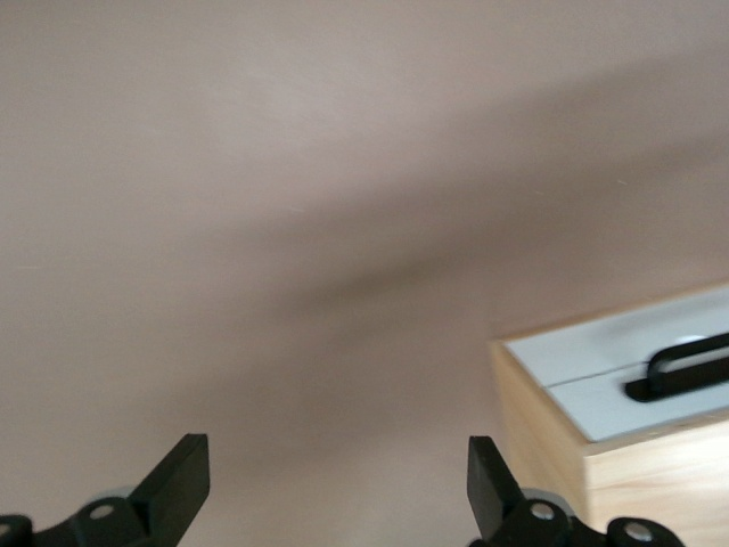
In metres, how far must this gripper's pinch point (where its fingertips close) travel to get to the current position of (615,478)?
0.275

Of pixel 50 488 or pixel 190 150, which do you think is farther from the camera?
pixel 50 488

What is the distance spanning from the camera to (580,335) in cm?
49.7

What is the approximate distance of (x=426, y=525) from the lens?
59.4cm

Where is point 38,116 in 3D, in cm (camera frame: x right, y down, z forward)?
(-30.7, -15.1, 40.8)

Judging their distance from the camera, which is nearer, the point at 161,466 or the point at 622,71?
the point at 161,466

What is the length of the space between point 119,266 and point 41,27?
22.1cm

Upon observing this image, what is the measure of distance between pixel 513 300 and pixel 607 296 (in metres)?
0.117

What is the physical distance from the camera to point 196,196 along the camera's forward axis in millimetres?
442

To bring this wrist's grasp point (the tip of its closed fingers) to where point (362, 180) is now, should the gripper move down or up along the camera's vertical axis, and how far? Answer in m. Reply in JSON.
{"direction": "up", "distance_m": 0.163}

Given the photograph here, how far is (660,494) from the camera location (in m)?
0.341

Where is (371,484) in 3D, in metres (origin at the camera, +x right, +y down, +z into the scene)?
(0.005, 0.266, 0.566)

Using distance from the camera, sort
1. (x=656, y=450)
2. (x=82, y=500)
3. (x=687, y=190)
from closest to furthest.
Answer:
1. (x=656, y=450)
2. (x=687, y=190)
3. (x=82, y=500)

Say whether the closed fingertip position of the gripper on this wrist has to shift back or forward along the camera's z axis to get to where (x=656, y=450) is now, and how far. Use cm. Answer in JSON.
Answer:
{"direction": "forward", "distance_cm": 16.4}

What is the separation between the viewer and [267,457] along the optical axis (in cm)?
53.9

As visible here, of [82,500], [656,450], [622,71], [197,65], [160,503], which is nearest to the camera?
[160,503]

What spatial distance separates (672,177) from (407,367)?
36.6cm

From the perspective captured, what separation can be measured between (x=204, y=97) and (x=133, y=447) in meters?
0.404

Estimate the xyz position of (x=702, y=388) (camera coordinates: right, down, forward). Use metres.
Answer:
(0.279, 0.091, 0.365)

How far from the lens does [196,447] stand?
140 millimetres

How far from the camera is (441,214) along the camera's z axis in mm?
473

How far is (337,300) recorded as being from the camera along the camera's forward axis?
49.0 centimetres

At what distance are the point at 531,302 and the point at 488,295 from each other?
0.054m

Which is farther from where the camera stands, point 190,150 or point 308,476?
point 308,476

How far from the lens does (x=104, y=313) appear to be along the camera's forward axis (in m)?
0.469

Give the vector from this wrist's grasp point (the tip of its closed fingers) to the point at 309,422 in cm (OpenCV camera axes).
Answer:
(-6.0, 11.1, 36.6)

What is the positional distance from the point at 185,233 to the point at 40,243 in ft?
0.471
